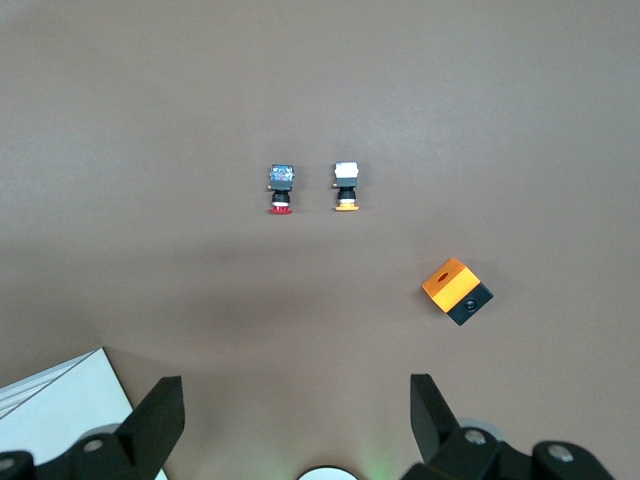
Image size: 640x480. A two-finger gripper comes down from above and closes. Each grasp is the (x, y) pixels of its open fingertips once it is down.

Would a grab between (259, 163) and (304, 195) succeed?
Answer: Yes

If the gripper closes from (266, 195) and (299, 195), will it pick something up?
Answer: Yes

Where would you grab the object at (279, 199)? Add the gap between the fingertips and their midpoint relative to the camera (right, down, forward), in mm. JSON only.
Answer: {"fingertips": [[266, 189], [300, 189]], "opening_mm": 56, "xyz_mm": [-64, -86, 640]}

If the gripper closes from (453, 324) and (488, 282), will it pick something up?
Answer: Yes

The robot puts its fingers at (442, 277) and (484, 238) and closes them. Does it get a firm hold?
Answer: No

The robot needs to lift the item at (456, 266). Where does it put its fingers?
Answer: [[435, 308], [478, 273]]

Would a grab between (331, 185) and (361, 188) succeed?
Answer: Yes

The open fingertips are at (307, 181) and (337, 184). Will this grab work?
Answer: No

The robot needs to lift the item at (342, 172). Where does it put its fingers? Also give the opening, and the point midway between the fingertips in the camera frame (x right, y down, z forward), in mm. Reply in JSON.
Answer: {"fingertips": [[331, 186], [362, 185]], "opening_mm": 51, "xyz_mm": [40, -90, 635]}

